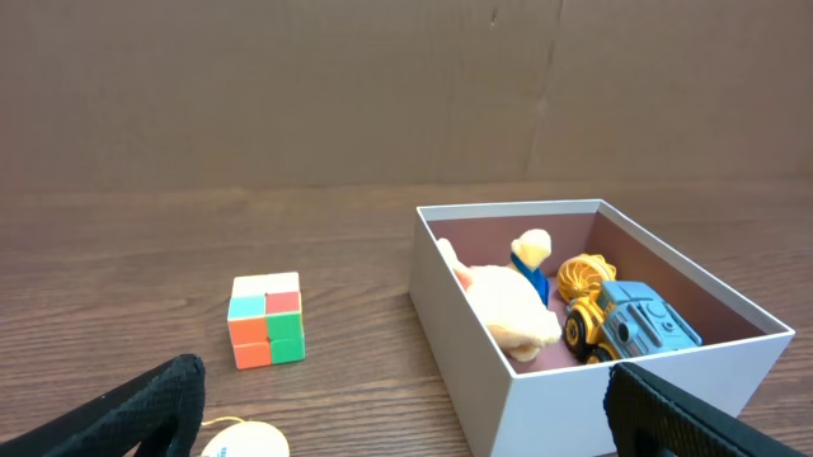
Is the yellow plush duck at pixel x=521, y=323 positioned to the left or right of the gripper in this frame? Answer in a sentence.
To bring the tool in line with the yellow plush duck at pixel x=521, y=323, nudge it right.
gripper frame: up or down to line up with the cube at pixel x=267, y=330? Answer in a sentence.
In gripper coordinates, pointing straight at the cube at pixel x=267, y=330 requires the gripper to move down.
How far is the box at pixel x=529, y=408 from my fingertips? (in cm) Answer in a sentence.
The Euclidean distance from the gripper fingertips to the box at pixel x=529, y=408 is 14.9cm.
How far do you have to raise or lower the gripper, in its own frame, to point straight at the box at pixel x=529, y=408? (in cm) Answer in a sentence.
The gripper's vertical error to the box at pixel x=529, y=408, expressed in its own frame, is 10.6cm down.
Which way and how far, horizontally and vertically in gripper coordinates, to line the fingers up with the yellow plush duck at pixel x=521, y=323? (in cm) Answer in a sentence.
To center the yellow plush duck at pixel x=521, y=323 on the tool axis, the gripper moves 8.0cm to the right and 11.6cm down.
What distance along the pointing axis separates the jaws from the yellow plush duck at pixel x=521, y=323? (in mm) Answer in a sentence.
Counting only the direction the gripper points, the yellow plush duck at pixel x=521, y=323 is ahead of the jaw tips by 163mm.
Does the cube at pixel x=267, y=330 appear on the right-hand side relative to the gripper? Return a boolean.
False
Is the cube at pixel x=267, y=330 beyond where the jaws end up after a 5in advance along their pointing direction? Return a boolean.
True
